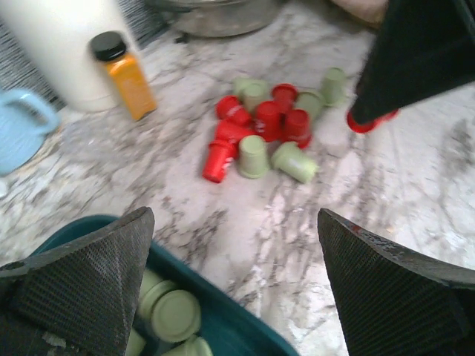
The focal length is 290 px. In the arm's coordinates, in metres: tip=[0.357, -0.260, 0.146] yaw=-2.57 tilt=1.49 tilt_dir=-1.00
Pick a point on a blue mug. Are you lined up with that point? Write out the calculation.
Blue mug: pixel (24, 131)
Spot straight below the gripper: (246, 287)
Error right in the picture ~ -0.271 m
Error up in the picture ~ 0.184 m
Picture right, in the arm's axes = (cos(yaw), sin(yaw)) = (cos(-2.57), sin(-2.57)) = (-0.841, -0.541)
Picture up, in the arm's axes = (-sin(yaw), cos(yaw)) = (0.541, -0.841)
Move = error right * picture right + error up * picture up = -0.271 * (-0.841, -0.541) + 0.184 * (0.541, -0.841) = (0.327, -0.008) m
Goal = tip + move = (0.357, -0.260) + (0.327, -0.008) = (0.684, -0.268) m
Distance to move = sqrt(0.327**2 + (-0.008)**2) = 0.327 m
Lined up (within 0.02 m)? 0.327 >= 0.02, so no
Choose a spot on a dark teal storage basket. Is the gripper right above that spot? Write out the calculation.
Dark teal storage basket: pixel (233, 333)
Spot straight below the gripper: (246, 287)
Error right in the picture ~ -0.011 m
Error up in the picture ~ -0.039 m
Picture right, in the arm's axes = (cos(yaw), sin(yaw)) = (cos(-2.57), sin(-2.57)) = (-0.841, -0.541)
Picture up, in the arm's axes = (-sin(yaw), cos(yaw)) = (0.541, -0.841)
Move = error right * picture right + error up * picture up = -0.011 * (-0.841, -0.541) + (-0.039) * (0.541, -0.841) = (-0.012, 0.039) m
Goal = tip + move = (0.357, -0.260) + (-0.012, 0.039) = (0.345, -0.221) m
Distance to move = sqrt((-0.012)**2 + 0.039**2) = 0.041 m
Lined up (within 0.02 m)? 0.041 >= 0.02, so no
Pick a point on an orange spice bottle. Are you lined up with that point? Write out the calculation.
Orange spice bottle: pixel (107, 46)
Spot straight below the gripper: (246, 287)
Error right in the picture ~ -0.143 m
Error up in the picture ~ 0.238 m
Picture right, in the arm's axes = (cos(yaw), sin(yaw)) = (cos(-2.57), sin(-2.57)) = (-0.841, -0.541)
Picture up, in the arm's axes = (-sin(yaw), cos(yaw)) = (0.541, -0.841)
Move = error right * picture right + error up * picture up = -0.143 * (-0.841, -0.541) + 0.238 * (0.541, -0.841) = (0.249, -0.123) m
Goal = tip + move = (0.357, -0.260) + (0.249, -0.123) = (0.606, -0.383) m
Distance to move = sqrt(0.249**2 + (-0.123)**2) = 0.278 m
Lined up (within 0.02 m)? 0.278 >= 0.02, so no
